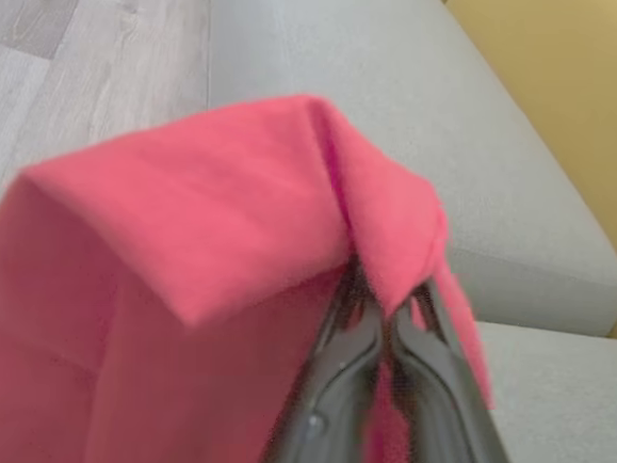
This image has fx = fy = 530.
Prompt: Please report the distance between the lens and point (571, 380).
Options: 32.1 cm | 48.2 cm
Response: 48.2 cm

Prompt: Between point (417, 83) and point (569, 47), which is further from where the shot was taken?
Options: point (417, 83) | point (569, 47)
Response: point (569, 47)

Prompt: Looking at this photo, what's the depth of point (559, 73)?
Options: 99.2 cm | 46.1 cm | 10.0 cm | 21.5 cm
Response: 99.2 cm

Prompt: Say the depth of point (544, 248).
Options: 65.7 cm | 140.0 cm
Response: 65.7 cm

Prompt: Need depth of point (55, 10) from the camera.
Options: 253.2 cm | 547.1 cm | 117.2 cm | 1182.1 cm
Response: 117.2 cm

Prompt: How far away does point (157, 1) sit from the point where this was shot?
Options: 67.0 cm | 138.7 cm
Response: 138.7 cm

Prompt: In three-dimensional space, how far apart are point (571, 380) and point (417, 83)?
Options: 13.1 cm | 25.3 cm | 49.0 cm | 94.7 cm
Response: 49.0 cm

